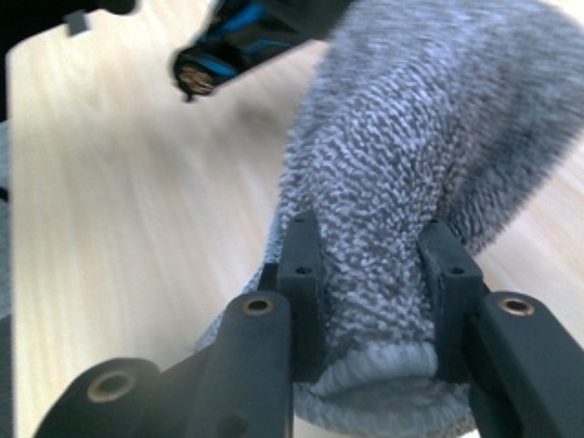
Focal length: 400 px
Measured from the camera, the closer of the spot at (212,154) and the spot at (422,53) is the spot at (422,53).
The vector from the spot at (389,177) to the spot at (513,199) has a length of 4.9 cm.
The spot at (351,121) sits 9.4 cm from the camera.
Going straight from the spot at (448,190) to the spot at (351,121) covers 3.3 cm.
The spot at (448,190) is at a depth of 10.2 cm.
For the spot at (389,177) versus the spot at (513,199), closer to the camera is the spot at (389,177).
